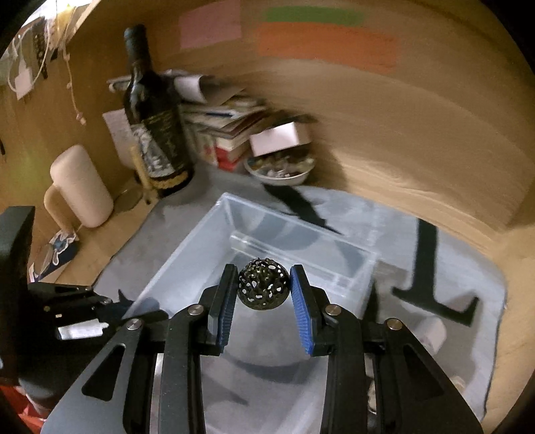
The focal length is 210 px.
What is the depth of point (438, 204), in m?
0.258
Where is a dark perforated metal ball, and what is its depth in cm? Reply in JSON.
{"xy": [263, 284], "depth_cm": 10.8}
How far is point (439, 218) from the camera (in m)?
0.269
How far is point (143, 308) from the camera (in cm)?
14.1
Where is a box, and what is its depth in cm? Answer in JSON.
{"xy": [187, 254], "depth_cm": 18.0}
